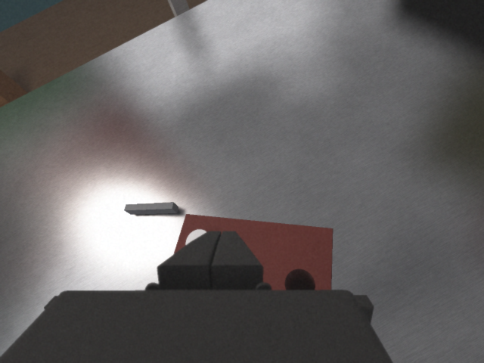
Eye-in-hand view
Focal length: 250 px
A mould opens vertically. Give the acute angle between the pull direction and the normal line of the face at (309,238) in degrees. 0
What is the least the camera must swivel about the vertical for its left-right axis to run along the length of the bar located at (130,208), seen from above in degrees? 4
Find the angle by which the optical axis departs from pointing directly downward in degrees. 33
